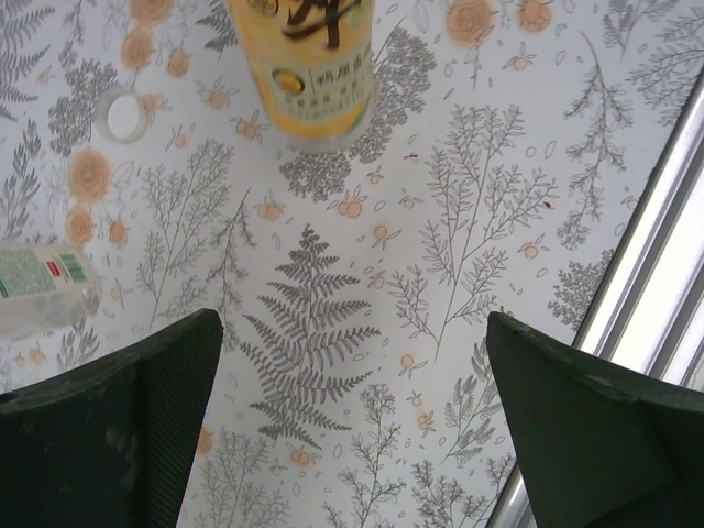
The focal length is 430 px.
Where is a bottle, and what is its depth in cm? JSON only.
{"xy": [50, 286], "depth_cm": 30.2}
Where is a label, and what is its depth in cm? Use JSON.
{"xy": [35, 270], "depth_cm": 29.8}
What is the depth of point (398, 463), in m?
0.296
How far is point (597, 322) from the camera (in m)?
0.263
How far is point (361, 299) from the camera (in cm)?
29.7
